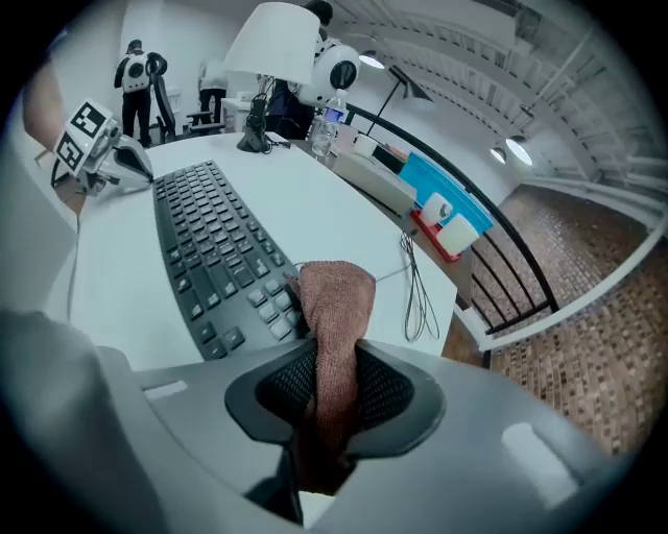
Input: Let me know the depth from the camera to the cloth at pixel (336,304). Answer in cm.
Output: 11.1
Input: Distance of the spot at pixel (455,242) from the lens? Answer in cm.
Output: 38.2
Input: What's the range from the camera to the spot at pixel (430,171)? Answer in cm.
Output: 47.7
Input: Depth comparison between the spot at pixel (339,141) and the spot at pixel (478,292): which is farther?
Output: spot at pixel (478,292)
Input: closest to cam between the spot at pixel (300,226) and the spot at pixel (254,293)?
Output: spot at pixel (254,293)
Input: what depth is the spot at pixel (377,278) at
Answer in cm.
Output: 24.0
